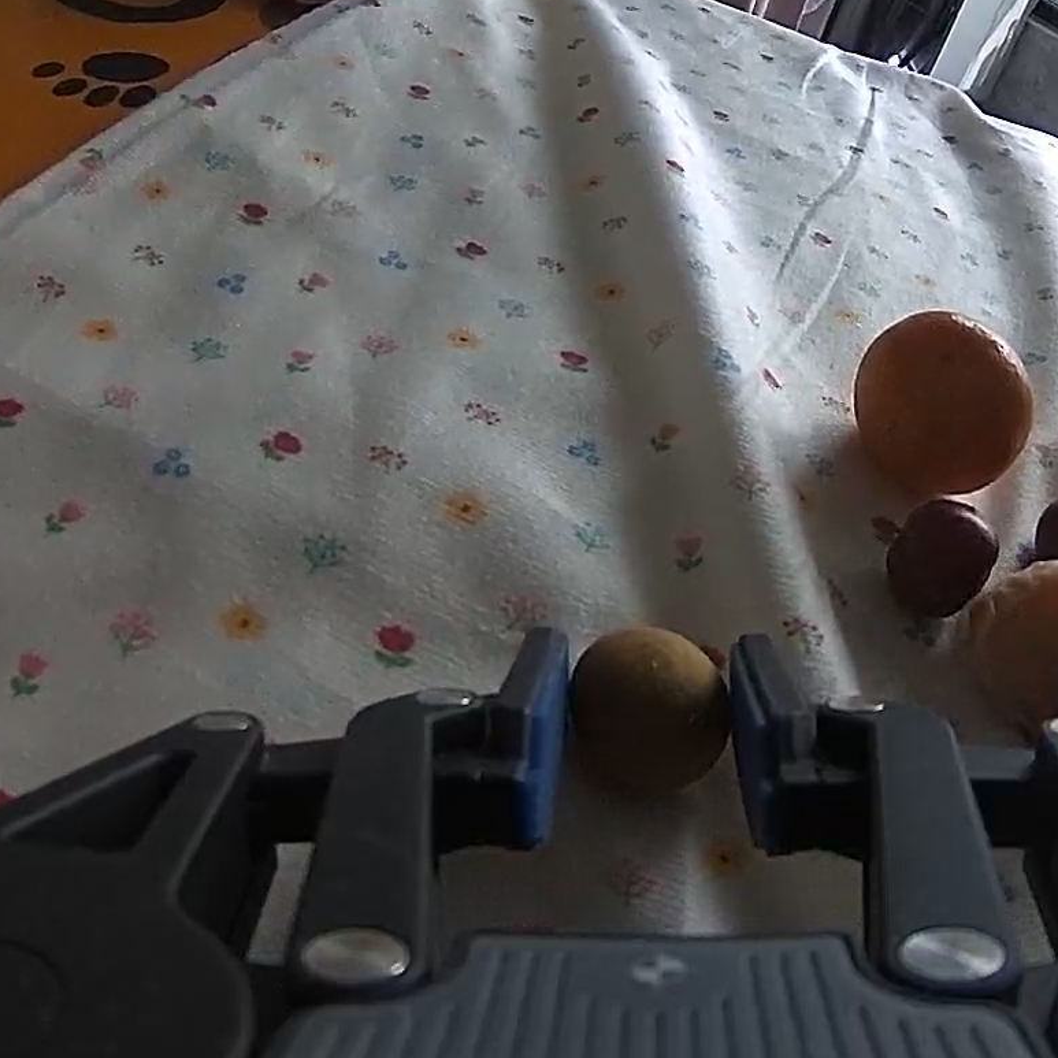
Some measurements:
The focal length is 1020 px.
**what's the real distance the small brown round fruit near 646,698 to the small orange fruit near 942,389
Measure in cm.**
11.8cm.

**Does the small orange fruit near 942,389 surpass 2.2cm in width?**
Yes.

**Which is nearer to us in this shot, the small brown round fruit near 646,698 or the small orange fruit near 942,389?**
The small brown round fruit.

